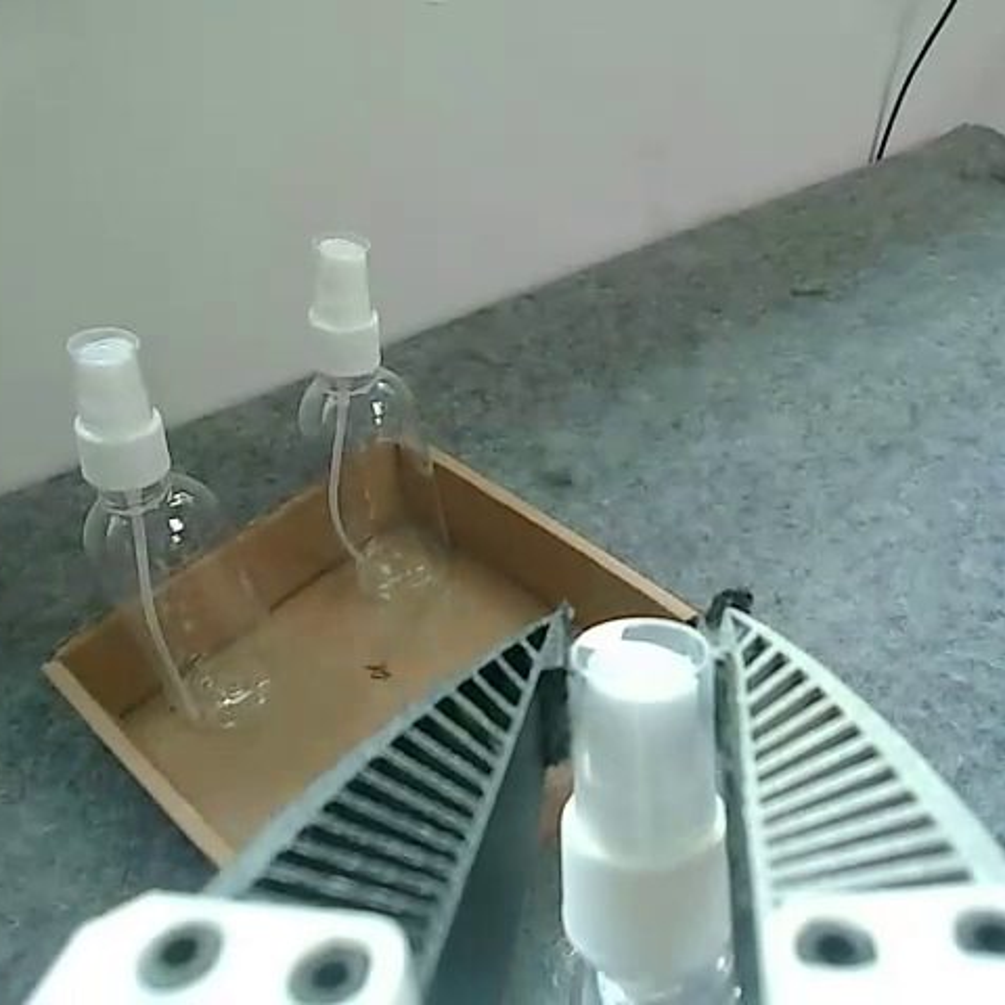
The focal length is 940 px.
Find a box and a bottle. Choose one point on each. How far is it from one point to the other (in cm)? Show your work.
Box: pixel (220, 784), depth ≈ 32.4 cm
Bottle: pixel (361, 413), depth ≈ 32.6 cm
Gap across the image ≈ 13.5 cm
Depth gap = 32.6 - 32.4 = 0.2 cm
Distance = √(gap across the image² + depth gap²) = √(13.5² + 0.2²) = 13.5 cm
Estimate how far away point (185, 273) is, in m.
0.416
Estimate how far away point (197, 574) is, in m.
0.298
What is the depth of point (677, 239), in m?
0.615
